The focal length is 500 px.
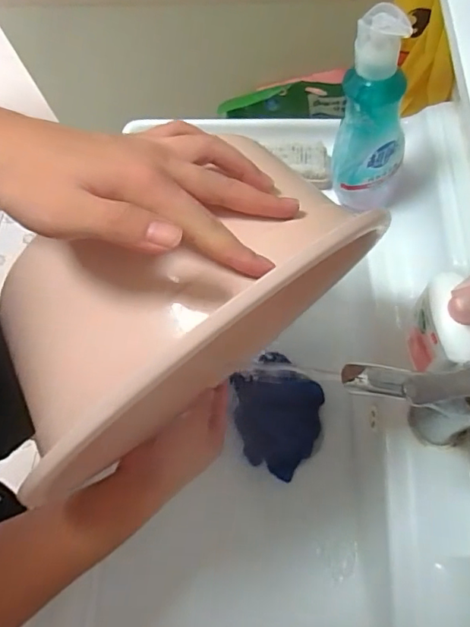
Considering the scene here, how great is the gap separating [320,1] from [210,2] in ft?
0.645

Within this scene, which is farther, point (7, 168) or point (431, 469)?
point (431, 469)

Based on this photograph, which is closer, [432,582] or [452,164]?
[432,582]

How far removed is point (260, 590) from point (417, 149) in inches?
22.60

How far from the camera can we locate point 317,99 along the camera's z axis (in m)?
0.741

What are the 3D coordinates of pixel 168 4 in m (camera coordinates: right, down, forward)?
(-0.120, -0.563, 0.827)

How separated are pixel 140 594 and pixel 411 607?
11.72 inches

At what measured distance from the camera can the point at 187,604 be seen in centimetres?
63.8

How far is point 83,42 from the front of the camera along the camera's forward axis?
916 mm

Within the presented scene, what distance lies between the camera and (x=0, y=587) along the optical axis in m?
0.420

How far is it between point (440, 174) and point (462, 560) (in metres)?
0.430

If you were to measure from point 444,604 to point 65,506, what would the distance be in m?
0.362

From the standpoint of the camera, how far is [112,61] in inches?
37.51

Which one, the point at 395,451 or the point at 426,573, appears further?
the point at 395,451

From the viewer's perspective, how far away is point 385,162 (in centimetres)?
56.4

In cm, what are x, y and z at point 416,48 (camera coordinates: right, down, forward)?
(25.8, -37.7, 62.5)

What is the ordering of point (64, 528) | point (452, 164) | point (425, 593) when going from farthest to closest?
1. point (452, 164)
2. point (425, 593)
3. point (64, 528)

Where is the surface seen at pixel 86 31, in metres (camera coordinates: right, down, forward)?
(-0.279, -0.542, 0.896)

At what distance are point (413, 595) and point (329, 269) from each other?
333 mm

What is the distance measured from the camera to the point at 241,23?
2.785 feet

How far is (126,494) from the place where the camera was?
1.618 ft

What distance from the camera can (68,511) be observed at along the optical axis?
471mm

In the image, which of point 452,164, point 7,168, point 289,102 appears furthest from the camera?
point 289,102
